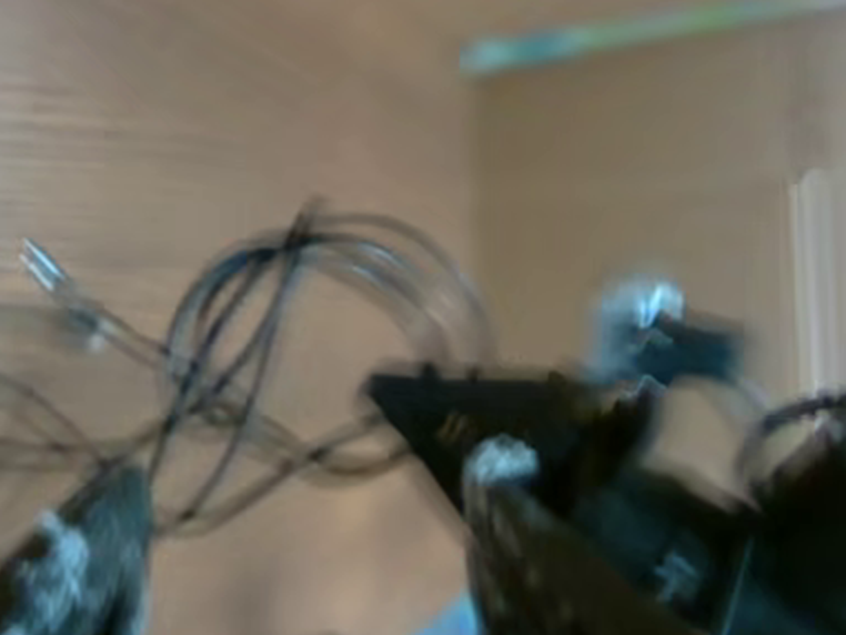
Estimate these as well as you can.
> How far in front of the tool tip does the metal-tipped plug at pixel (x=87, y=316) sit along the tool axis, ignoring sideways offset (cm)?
Still 36.4 cm.
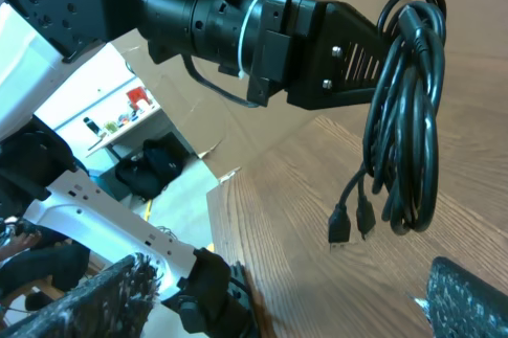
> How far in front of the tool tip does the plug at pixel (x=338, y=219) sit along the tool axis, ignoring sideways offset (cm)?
Still 13.3 cm.
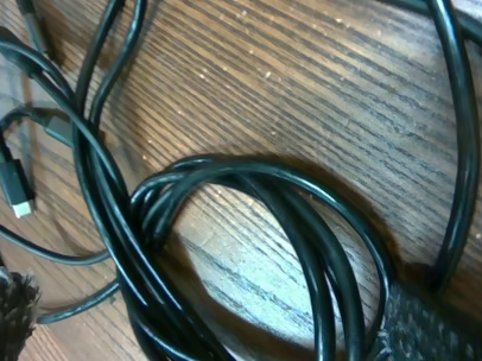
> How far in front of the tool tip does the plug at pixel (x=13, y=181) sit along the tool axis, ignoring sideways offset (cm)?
Still 9.9 cm.
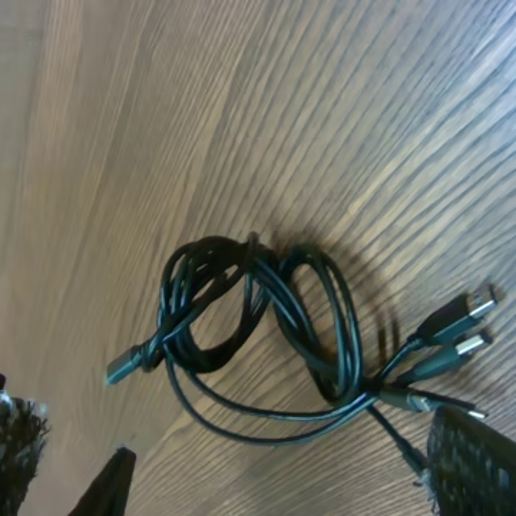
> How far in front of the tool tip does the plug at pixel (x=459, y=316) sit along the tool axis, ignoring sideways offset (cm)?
Still 12.2 cm.
